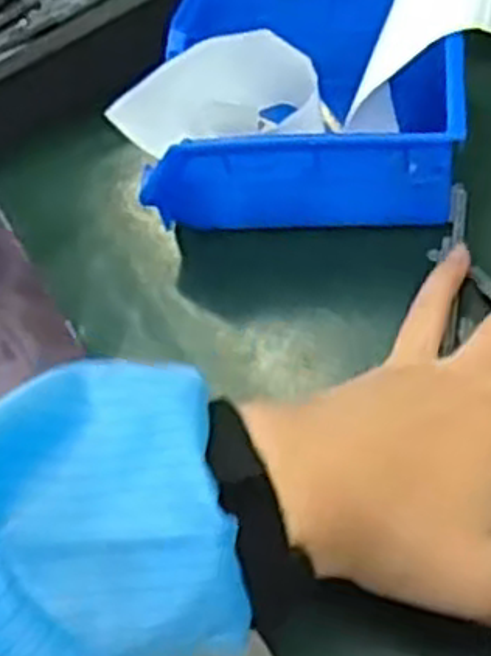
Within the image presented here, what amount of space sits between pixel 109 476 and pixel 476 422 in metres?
0.13

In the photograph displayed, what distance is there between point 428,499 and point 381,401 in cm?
3.8

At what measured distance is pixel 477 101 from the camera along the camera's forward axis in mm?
474

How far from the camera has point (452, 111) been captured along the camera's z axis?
0.39 m

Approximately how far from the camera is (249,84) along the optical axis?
1.508 feet

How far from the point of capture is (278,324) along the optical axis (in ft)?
1.56

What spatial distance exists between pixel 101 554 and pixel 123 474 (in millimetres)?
22

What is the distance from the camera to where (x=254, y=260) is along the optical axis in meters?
0.47

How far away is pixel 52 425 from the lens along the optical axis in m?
0.28

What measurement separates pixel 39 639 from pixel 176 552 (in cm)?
4.1

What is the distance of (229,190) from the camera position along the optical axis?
42.8 centimetres

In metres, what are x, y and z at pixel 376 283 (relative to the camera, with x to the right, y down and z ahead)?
(0.062, -0.021, 0.470)

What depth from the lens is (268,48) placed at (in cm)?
46.0

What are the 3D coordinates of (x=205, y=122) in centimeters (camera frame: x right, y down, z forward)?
(-1.7, -9.1, 45.0)

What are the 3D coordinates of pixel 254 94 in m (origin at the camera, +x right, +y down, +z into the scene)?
(0.005, -0.107, 0.461)

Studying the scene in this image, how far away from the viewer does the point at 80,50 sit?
1.691 ft
